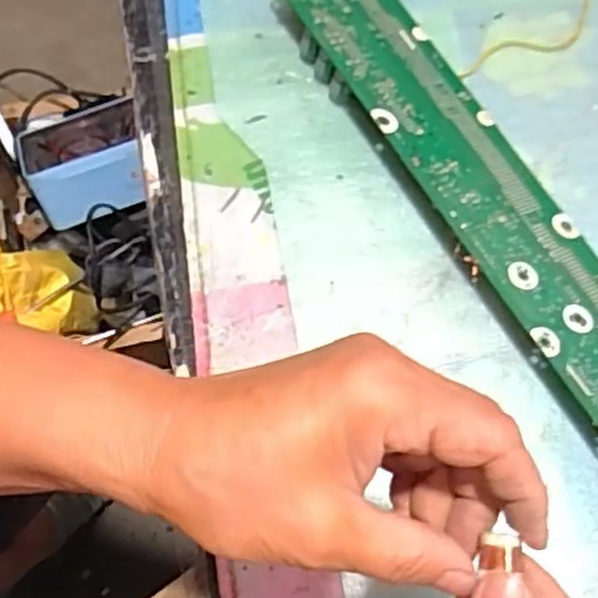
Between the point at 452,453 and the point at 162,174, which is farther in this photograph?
the point at 162,174

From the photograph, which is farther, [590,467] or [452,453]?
[590,467]

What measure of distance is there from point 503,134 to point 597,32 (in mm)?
123

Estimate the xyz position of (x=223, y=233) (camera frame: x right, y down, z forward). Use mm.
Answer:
(-48, -41, 516)

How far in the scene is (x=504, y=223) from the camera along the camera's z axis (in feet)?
1.557

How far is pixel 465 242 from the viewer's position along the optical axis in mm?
465

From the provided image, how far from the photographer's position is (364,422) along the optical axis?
0.219 meters

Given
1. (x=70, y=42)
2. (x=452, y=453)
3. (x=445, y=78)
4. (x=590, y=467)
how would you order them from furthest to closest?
(x=70, y=42) → (x=445, y=78) → (x=590, y=467) → (x=452, y=453)

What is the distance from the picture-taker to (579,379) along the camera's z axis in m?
0.421

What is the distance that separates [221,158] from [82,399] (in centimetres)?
32.2

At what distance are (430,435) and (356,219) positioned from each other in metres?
0.302

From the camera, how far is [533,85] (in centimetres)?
54.8

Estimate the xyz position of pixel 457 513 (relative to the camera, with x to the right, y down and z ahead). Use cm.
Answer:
(5.4, 7.3, 24.8)

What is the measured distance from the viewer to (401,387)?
0.221 meters

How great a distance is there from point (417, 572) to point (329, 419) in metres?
0.058

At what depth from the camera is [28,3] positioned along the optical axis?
1007 mm

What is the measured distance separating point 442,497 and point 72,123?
2.071ft

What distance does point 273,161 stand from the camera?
53.3 cm

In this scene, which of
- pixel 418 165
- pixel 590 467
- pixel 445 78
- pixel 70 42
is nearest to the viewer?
pixel 590 467

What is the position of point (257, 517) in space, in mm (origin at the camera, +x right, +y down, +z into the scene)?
(-12, 65, 221)

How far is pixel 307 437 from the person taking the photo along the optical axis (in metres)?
0.220

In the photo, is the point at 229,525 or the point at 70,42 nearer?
the point at 229,525
